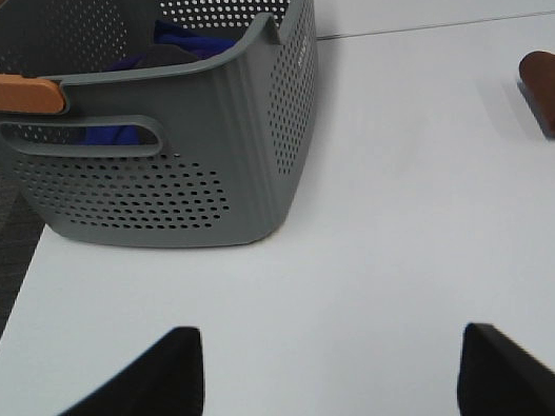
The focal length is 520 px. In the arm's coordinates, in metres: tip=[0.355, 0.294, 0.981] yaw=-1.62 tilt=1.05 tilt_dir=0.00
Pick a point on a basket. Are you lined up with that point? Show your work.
Basket: pixel (175, 153)
Going straight down, the gripper lands: below the image
Offset right in the image ≈ -0.118 m
Offset up in the image ≈ 0.224 m
Image right, in the arm's axes = (cos(yaw), sin(yaw)) = (cos(-1.62), sin(-1.62)) = (-0.049, -0.999)
Image up, in the arm's axes = (-sin(yaw), cos(yaw)) = (0.999, -0.049)
Move = offset right × image right + offset up × image up = -0.118 × (-0.049, -0.999) + 0.224 × (0.999, -0.049) = (0.230, 0.107) m
Goal = tip + move = (0.355, 0.294) + (0.230, 0.107) = (0.585, 0.401) m
Distance to move = √(0.230² + 0.107²) = 0.254 m
Lined up (within 0.02 m)? 0.254 ≥ 0.02, so no
